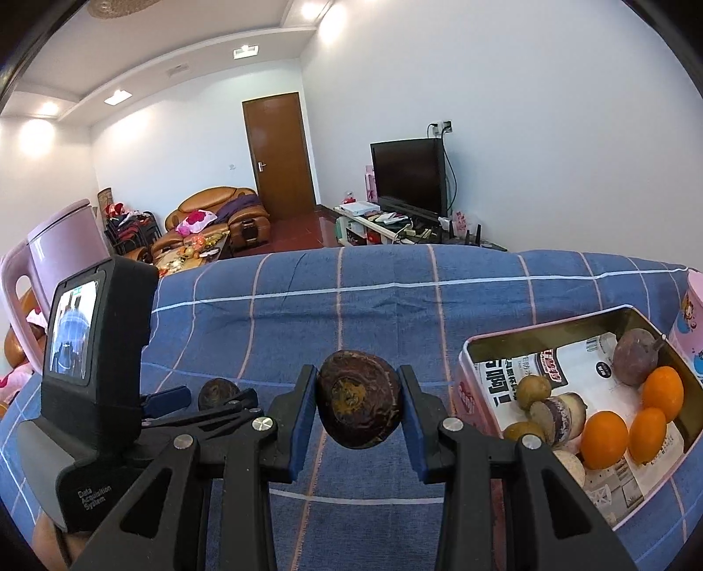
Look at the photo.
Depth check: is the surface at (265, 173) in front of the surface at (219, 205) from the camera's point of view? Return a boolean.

False

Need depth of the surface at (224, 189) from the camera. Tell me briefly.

10.6 ft, roughly.

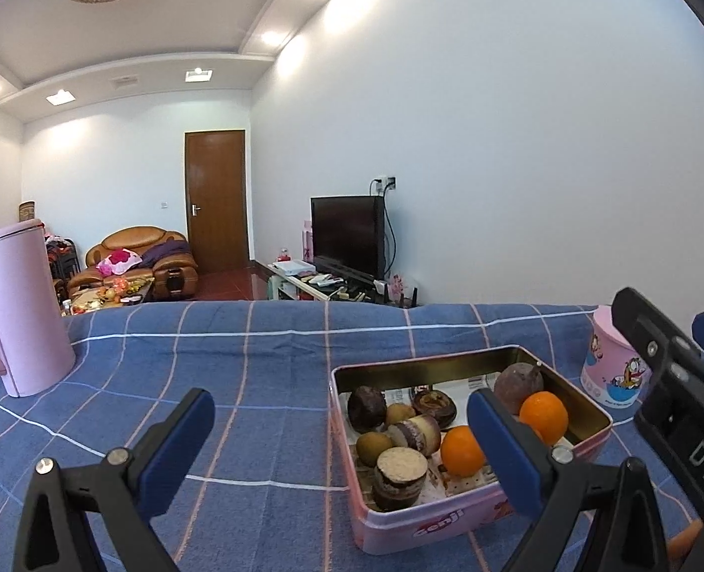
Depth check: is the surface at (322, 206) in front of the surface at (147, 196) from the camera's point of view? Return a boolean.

True

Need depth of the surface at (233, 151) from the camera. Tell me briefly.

12.6 ft, roughly.

